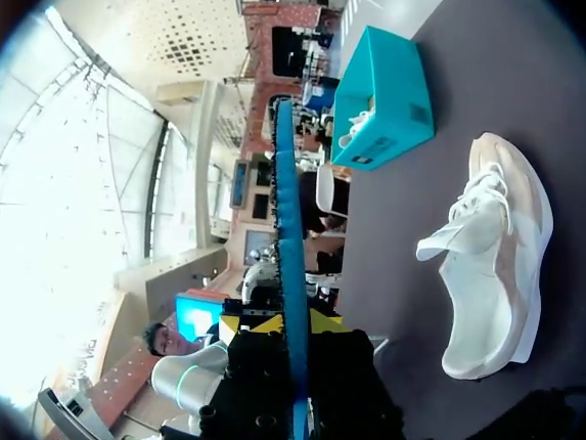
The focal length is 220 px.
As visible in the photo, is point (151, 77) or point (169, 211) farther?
point (169, 211)

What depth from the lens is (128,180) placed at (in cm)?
555.2

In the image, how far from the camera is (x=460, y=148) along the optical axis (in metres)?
0.27

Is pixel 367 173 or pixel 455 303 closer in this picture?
pixel 455 303

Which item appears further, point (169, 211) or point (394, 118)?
point (169, 211)

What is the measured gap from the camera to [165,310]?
223.15 inches

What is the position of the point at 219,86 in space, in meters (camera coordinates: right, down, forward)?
(-2.438, -4.394, 5.795)

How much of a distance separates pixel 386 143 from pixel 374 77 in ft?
0.53

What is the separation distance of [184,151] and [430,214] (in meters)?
8.44

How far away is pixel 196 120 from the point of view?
6302mm

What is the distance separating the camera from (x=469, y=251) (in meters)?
0.11

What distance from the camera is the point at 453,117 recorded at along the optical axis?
0.28m

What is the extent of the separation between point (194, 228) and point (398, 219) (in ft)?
26.05

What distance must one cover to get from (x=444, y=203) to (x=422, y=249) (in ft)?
0.79

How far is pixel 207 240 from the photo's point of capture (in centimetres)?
756.1

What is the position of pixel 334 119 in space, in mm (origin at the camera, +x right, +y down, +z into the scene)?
(146, -363, 703)

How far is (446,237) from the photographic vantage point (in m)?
0.13
